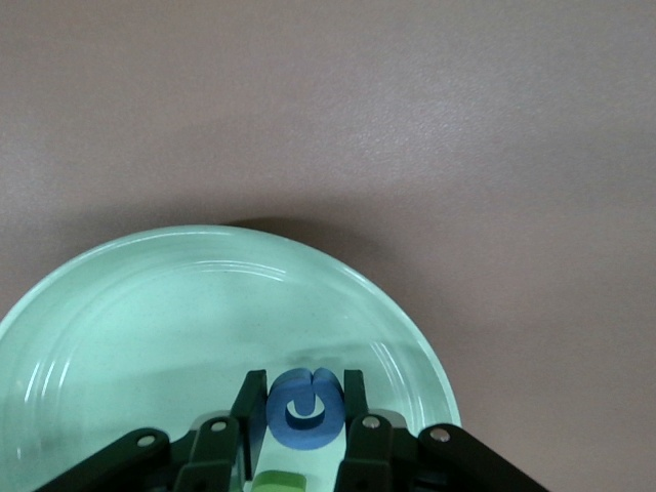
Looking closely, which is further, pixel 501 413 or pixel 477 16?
pixel 501 413

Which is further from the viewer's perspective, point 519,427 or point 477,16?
point 519,427

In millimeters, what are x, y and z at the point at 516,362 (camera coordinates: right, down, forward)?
(83, 51, 175)

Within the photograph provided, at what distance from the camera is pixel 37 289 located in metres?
0.144

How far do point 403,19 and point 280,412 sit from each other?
0.514ft

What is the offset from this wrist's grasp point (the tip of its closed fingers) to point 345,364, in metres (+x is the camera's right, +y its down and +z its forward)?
(0.018, -0.009, 0.008)

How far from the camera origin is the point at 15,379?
0.159m

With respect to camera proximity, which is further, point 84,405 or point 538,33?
point 84,405

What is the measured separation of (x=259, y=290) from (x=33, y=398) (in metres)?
0.108

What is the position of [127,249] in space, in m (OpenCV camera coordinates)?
(-0.075, 0.001, 0.145)

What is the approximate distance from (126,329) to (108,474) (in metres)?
0.085

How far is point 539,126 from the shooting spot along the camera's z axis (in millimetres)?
159

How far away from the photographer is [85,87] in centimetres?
15.8

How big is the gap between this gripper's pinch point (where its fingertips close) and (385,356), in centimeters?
3.7

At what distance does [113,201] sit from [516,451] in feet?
0.694

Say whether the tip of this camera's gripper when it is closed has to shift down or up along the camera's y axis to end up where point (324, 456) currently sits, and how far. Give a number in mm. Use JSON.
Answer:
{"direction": "down", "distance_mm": 36}

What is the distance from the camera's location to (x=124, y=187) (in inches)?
6.47

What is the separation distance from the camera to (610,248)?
167 mm

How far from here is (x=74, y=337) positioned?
0.167m

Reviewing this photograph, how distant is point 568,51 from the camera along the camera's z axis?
15.4cm

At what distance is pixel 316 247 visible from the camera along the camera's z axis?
0.551 ft

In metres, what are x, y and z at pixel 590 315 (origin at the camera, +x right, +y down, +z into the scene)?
(0.114, 0.030, 0.172)

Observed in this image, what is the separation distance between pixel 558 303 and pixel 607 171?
58 millimetres

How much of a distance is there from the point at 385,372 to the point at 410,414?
2.1cm

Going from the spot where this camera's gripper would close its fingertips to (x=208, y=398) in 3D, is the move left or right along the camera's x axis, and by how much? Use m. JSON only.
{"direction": "left", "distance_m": 0.043}
